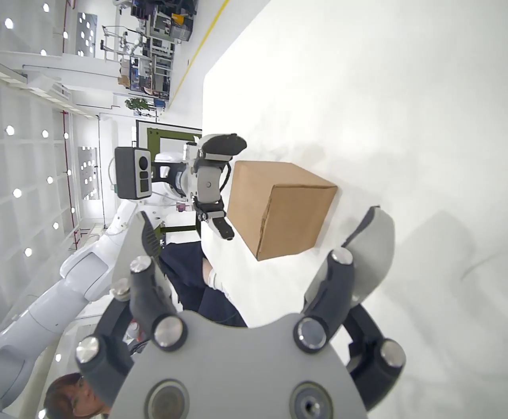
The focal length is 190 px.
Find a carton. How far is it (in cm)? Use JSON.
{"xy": [278, 206], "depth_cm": 17.3}
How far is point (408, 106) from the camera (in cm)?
13.1
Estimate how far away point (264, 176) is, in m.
0.18
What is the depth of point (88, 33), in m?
4.08
